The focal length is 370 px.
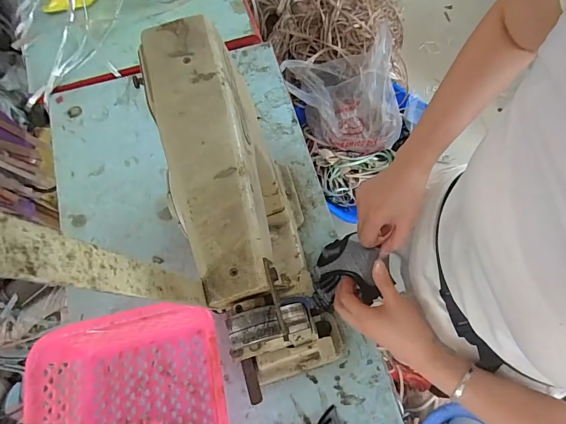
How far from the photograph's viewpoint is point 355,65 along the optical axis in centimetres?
133.5

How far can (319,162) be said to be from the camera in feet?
4.714

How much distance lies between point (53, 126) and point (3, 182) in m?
0.409

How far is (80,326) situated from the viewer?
58.7cm

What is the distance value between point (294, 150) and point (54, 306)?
1195mm

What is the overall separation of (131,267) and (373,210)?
29.9 cm

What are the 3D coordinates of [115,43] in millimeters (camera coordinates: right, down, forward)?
(-390, -400, 917)

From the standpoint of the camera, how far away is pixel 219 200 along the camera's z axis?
0.298m

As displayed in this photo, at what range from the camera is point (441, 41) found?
1865 mm

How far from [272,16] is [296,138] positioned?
90.2 centimetres

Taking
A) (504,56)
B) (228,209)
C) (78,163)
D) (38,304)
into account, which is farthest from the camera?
(38,304)

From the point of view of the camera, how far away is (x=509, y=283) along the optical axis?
0.859 feet

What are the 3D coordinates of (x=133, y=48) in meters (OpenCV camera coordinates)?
(-0.342, -0.379, 0.892)

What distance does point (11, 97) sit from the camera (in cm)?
179.8

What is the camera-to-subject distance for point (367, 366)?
617 millimetres

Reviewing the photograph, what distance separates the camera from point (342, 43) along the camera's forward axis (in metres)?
1.365

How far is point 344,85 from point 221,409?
1162 millimetres

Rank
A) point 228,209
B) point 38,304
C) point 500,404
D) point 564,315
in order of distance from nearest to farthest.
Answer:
point 564,315 → point 228,209 → point 500,404 → point 38,304

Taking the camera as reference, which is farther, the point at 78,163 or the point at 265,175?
the point at 78,163

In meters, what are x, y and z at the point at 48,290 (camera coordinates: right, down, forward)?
(-0.829, 0.280, 1.426)

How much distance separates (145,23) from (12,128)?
603 millimetres

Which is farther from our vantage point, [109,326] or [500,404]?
[109,326]
